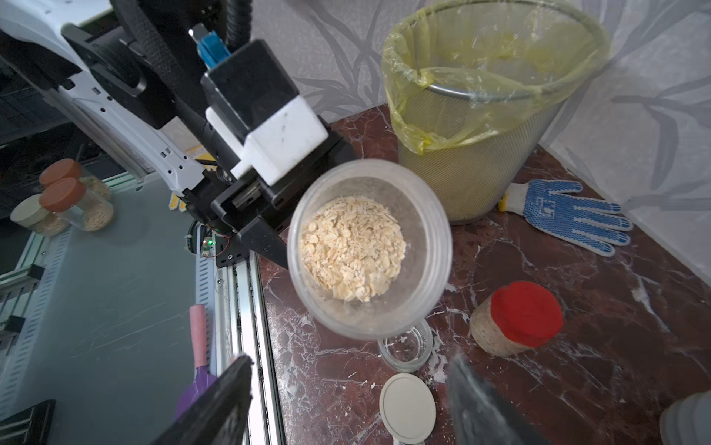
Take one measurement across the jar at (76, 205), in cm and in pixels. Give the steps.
Actual size ~ 8.7 cm
Edges: (68, 220), (87, 187)
Apparent size = sqrt((87 - 68)**2 + (220 - 187)**2) = 38 px
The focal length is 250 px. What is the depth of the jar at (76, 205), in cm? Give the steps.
Depth = focal length * actual size / apparent size = 250 * 8.7 / 38 = 57.2 cm
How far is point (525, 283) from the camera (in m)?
0.32
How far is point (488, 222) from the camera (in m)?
0.51
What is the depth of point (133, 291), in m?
0.54
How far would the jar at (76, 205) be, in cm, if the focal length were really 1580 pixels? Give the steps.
Depth = focal length * actual size / apparent size = 1580 * 8.7 / 38 = 361.7 cm
